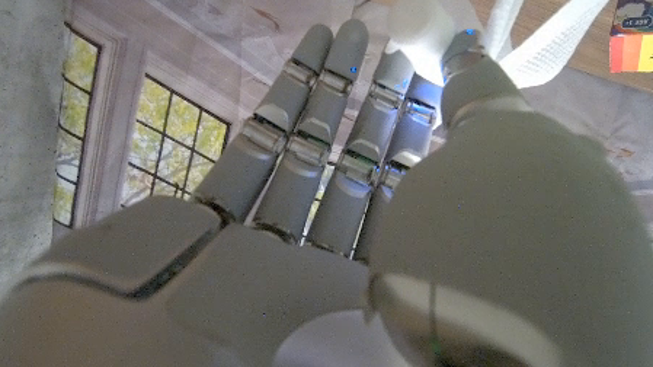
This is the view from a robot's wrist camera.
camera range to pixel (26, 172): 690 millimetres
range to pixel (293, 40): 572 millimetres
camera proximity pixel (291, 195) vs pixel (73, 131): Pixel (291, 195)
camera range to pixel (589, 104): 650 millimetres
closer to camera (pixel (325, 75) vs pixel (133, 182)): Pixel (325, 75)
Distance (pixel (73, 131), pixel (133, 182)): 128 millimetres
